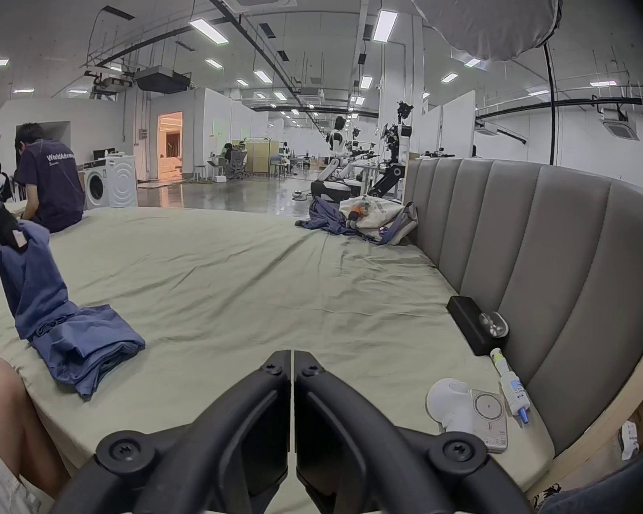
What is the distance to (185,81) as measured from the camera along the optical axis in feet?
17.10

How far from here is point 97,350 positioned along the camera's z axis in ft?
0.77

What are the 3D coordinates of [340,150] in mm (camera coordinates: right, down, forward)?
(365, -1845, 3888)

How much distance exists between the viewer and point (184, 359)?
11.58 inches

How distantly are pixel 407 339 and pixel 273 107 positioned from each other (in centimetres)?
811.5

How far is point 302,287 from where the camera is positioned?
1.746ft

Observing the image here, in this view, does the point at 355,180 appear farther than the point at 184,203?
Yes

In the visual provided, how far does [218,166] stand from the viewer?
6042 millimetres

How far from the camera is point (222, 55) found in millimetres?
5053

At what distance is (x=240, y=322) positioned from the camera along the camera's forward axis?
39.7cm

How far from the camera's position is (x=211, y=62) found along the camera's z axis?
520.6cm

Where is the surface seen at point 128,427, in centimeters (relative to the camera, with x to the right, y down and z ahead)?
(-21.8, 20.5, 16.6)

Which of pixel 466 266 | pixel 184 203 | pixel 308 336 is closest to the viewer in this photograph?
pixel 308 336

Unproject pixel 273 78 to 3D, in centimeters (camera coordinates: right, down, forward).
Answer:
(-139.1, -585.4, 626.5)

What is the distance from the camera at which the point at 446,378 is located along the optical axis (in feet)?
0.95

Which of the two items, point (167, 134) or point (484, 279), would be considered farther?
point (167, 134)

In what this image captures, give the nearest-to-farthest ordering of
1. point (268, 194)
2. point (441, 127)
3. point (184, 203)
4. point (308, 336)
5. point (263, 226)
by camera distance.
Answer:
point (308, 336), point (263, 226), point (441, 127), point (184, 203), point (268, 194)

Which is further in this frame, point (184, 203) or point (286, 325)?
point (184, 203)

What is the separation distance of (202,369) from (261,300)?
0.654 feet

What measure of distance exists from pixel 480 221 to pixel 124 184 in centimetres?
367.1

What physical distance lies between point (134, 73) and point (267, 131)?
15.961 ft

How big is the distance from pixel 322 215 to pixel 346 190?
3217 millimetres

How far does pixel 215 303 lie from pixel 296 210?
3314mm
